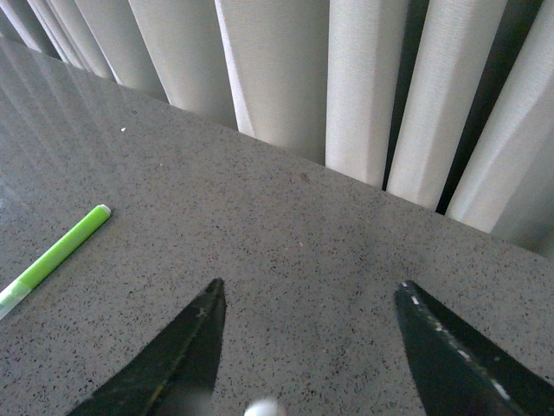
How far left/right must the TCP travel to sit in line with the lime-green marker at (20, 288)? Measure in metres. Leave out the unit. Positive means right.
-0.234
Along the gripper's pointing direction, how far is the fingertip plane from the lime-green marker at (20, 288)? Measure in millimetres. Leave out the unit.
150
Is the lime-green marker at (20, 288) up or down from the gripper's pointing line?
down
